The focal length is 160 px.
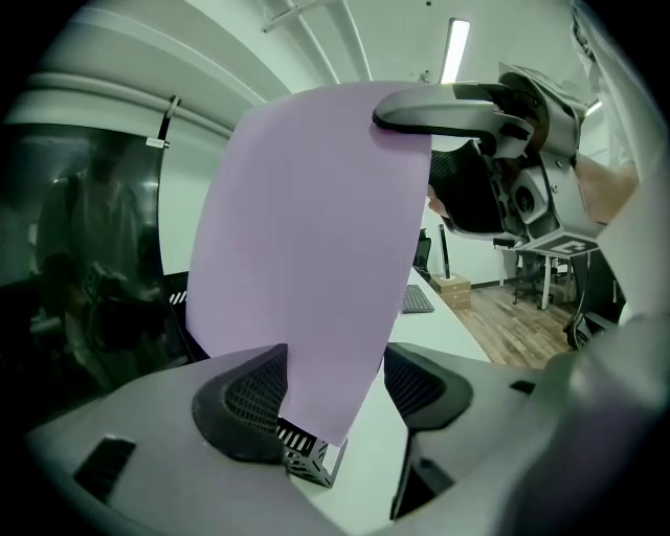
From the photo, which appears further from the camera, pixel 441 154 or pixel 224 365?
pixel 441 154

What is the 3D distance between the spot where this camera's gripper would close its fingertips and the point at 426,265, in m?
2.340

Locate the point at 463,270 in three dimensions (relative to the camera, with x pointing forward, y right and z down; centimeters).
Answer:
(225.6, 214.6, 6.0)

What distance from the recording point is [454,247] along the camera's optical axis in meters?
2.271

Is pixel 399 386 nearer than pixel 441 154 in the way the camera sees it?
Yes

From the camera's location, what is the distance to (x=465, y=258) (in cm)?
222.5

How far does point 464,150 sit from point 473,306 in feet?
8.667

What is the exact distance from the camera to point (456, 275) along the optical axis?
213.5 cm

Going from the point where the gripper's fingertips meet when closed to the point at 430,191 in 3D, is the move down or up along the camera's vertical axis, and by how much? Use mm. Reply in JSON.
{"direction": "up", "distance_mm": 117}

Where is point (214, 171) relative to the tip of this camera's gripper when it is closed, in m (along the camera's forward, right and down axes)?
(0.415, -0.542, -0.474)

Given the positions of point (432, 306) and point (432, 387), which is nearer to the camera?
point (432, 387)

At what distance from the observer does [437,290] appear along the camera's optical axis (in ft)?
6.932

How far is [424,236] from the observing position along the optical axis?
2.114 metres

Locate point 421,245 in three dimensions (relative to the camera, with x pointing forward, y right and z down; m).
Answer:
(2.165, 1.258, -0.321)

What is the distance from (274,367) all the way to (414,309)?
0.640 m

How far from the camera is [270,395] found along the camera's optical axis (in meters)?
0.066

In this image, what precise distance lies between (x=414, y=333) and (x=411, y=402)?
0.482 m

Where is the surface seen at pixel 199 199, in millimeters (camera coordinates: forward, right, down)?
(475, -534, -265)

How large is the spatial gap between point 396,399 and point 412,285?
98.8 cm

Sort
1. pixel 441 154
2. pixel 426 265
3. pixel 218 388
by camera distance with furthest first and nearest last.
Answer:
1. pixel 426 265
2. pixel 441 154
3. pixel 218 388

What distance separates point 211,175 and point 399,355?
0.845 meters

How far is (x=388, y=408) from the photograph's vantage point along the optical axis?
0.225 m

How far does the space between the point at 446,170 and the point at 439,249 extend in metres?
2.793

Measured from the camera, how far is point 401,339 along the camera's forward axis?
17.35 inches

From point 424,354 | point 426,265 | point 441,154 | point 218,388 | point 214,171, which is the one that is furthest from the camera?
point 426,265

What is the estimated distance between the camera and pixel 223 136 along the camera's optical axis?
546 millimetres

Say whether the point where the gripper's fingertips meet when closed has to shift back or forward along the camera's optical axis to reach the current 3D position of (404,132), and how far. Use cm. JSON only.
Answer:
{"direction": "back", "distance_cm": 2.7}
